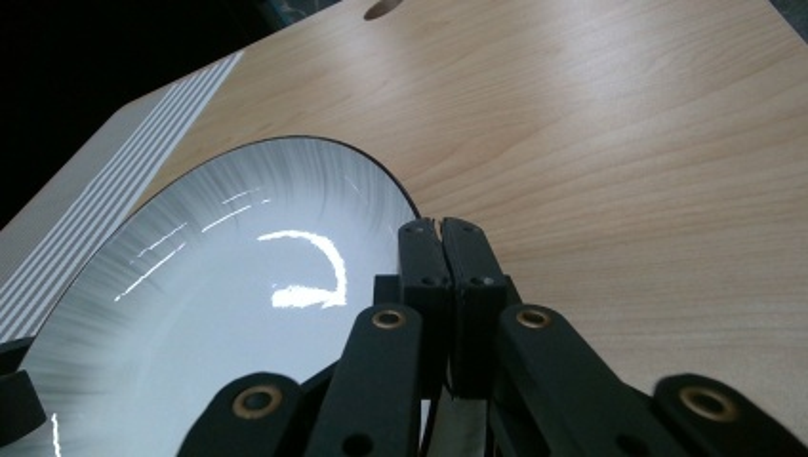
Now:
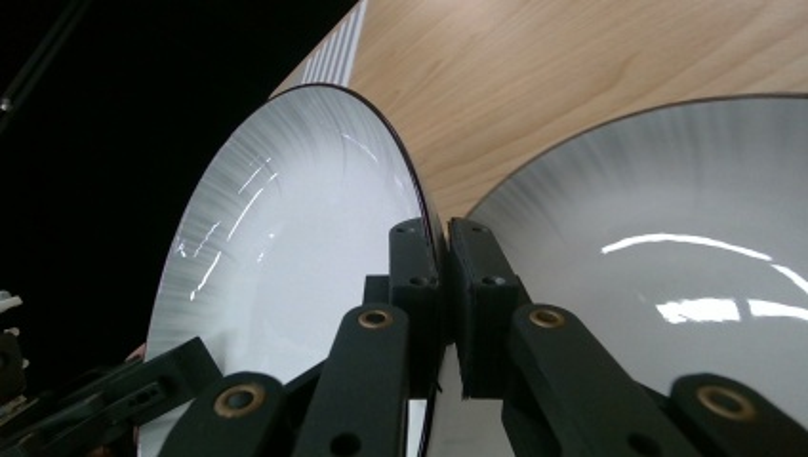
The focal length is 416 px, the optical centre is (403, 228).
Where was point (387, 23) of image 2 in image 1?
[248, 79]
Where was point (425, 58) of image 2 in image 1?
[261, 118]
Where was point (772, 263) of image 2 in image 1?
hidden
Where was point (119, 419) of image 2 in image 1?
out of view
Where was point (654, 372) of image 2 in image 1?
hidden
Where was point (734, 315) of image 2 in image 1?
hidden
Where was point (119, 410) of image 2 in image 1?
out of view
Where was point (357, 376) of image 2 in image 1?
on the gripper
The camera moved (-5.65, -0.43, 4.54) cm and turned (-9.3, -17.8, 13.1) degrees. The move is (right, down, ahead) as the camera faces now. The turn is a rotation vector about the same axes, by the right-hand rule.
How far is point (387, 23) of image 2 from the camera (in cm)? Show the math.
In image 1: (248, 79)
Lens distortion: small
Corrected for the turn = (248, 79) rotated by (9.3, 17.8, -13.1) degrees = (341, 38)
Parallax in x = 341 - 387 = -46 px
Pixels from centre = 341 - 403 = -62 px
Depth = (focal length * move right - pixels from centre * move ahead) / parallax = (416 * (-5.65) - (-62) * 4.54) / (-46) = (-2350.4 - (-281.48)) / (-46) = -2068.92 / (-46) = 45.0 cm
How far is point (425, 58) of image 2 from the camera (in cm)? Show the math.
In image 1: (261, 118)
Lens distortion: small
Corrected for the turn = (261, 118) rotated by (9.3, 17.8, -13.1) degrees = (363, 73)
Parallax in x = 363 - 425 = -62 px
Pixels from centre = 363 - 403 = -40 px
Depth = (focal length * move right - pixels from centre * move ahead) / parallax = (416 * (-5.65) - (-40) * 4.54) / (-62) = (-2350.4 - (-181.6)) / (-62) = -2168.8 / (-62) = 35.0 cm
